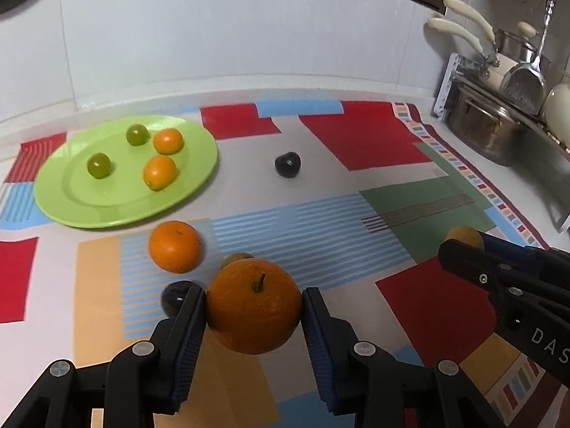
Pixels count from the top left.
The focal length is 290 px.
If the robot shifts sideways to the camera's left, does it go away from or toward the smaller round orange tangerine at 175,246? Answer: toward
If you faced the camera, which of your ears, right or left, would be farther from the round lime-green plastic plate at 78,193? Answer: left
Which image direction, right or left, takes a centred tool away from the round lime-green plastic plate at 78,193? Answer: right
